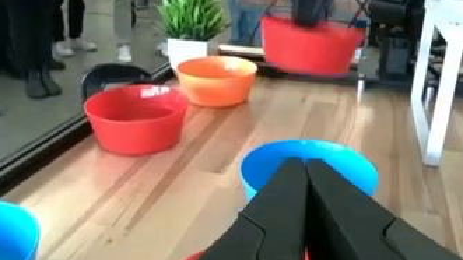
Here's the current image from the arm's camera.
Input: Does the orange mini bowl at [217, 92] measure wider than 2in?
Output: Yes.
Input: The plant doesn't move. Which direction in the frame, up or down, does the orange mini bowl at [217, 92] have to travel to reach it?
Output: up
